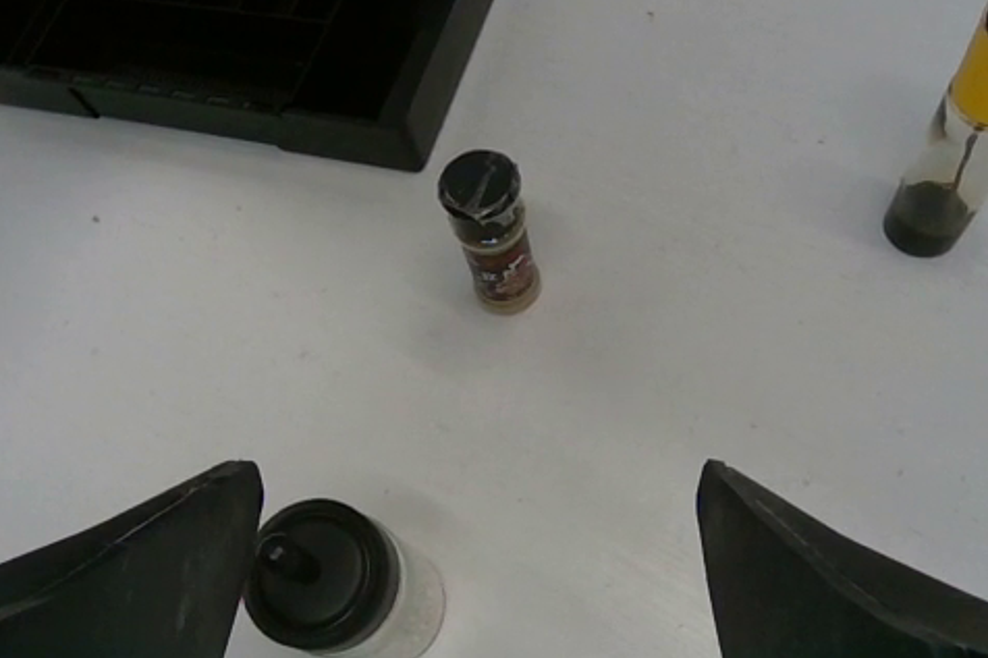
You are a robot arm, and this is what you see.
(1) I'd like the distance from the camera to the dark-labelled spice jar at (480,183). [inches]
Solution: 15.6
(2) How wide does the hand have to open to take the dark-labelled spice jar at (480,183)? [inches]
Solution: 1.4
